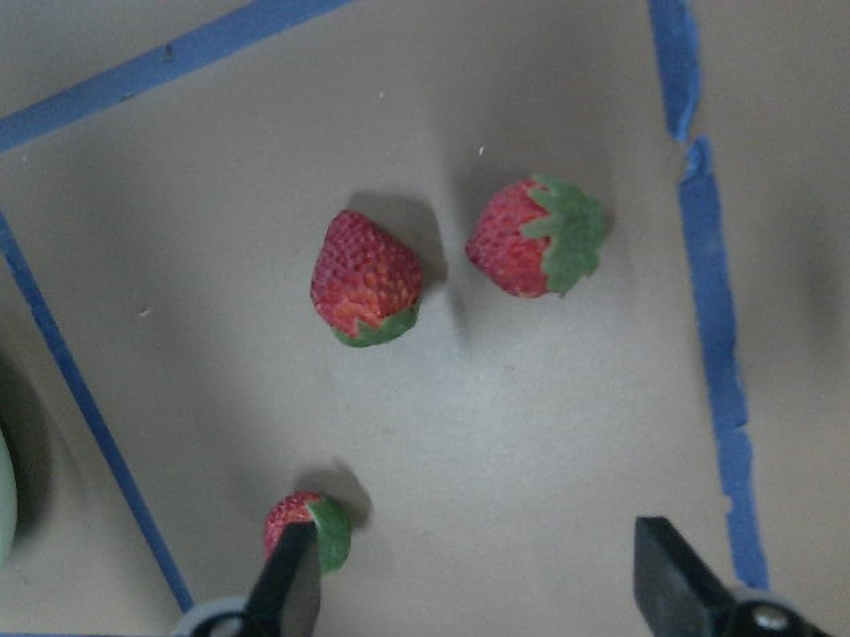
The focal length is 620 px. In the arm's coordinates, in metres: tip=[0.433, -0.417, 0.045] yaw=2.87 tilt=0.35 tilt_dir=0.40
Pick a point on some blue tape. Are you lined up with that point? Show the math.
Blue tape: at (24, 125)
Spot straight below the gripper: (506, 447)
Error right in the image ≈ -0.166 m
Error up in the image ≈ 0.106 m
Image right, in the arm's axes = (cos(yaw), sin(yaw)) = (cos(2.87), sin(2.87)) = (-0.963, 0.268)
Image up, in the arm's axes = (-sin(yaw), cos(yaw)) = (-0.268, -0.963)
Move = error right × image right + error up × image up = -0.166 × (-0.963, 0.268) + 0.106 × (-0.268, -0.963) = (0.131, -0.147) m
Target = tip + move = (0.433, -0.417) + (0.131, -0.147) = (0.564, -0.564) m
Length of the move = √(0.131² + (-0.147)²) = 0.197 m
Lined up (within 0.02 m)? 0.197 ≥ 0.02, so no
